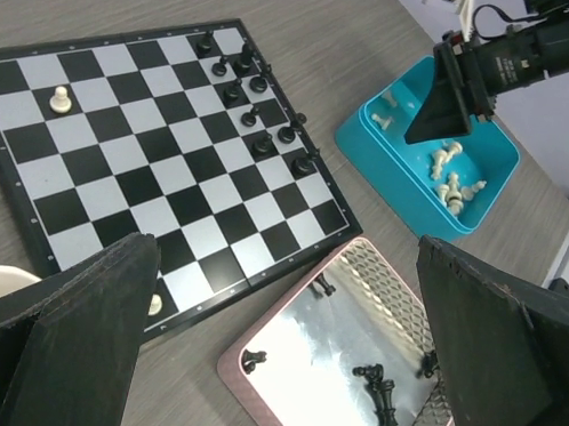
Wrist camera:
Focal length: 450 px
Estimate how far from the lens the board at column 146, row 166 is. (in cm) Answer: 39.3
Tell me how far it is between point column 93, row 267 and the board at column 146, row 166. (in cm) Answer: 29.6
Now find how far point column 262, row 111 is from point column 98, row 111. (in cm) Answer: 15.9
